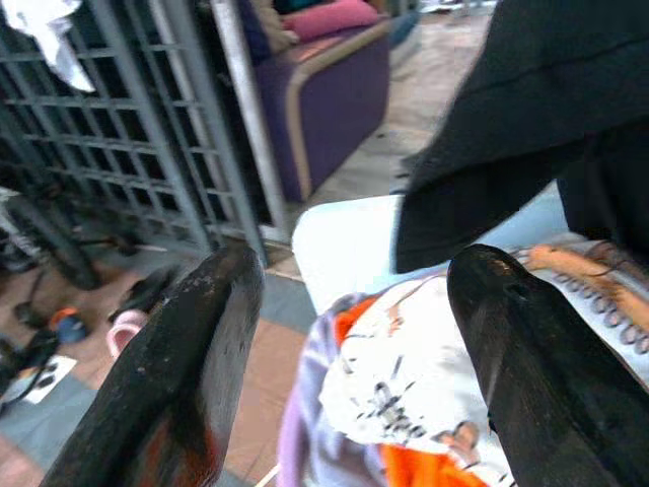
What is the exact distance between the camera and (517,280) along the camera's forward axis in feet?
0.259

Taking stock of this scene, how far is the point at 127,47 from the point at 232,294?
1.078 meters

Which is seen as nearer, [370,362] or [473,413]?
[473,413]

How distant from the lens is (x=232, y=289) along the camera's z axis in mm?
77

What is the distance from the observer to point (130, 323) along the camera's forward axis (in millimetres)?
1081

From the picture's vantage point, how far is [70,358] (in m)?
1.107

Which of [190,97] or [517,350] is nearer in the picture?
[517,350]

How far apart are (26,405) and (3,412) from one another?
0.053 m

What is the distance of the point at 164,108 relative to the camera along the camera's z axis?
1042 mm

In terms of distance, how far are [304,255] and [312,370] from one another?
0.150 meters

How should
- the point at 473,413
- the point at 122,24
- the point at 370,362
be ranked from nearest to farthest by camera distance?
the point at 473,413
the point at 370,362
the point at 122,24

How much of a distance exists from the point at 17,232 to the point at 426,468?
1414 mm

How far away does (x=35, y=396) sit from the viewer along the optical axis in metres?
1.032

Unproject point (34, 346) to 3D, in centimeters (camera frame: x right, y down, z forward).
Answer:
(-81.1, 28.8, 112.8)

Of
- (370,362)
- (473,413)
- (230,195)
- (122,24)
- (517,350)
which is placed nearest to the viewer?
(517,350)

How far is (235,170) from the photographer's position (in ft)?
3.423

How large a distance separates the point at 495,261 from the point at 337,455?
8.44 inches

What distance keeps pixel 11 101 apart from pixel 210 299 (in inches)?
65.75

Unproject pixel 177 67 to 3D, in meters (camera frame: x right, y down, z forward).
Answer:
(-0.360, -0.416, 0.978)

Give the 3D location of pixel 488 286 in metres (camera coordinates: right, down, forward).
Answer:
(0.032, 0.009, 0.083)

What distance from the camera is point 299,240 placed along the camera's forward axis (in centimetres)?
42.3

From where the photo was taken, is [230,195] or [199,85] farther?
[230,195]

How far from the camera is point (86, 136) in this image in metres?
1.241
